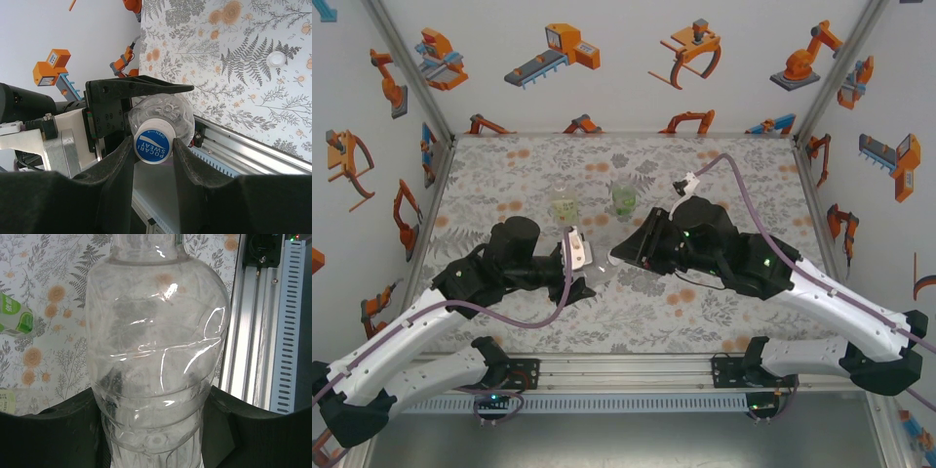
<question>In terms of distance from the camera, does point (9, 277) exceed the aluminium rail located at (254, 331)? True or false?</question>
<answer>True.</answer>
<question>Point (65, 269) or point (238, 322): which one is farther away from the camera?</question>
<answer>point (65, 269)</answer>
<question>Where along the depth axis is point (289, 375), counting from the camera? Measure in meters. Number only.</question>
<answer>0.346</answer>
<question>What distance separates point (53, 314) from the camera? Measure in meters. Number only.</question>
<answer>0.411</answer>
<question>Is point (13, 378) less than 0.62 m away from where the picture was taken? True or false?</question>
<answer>True.</answer>
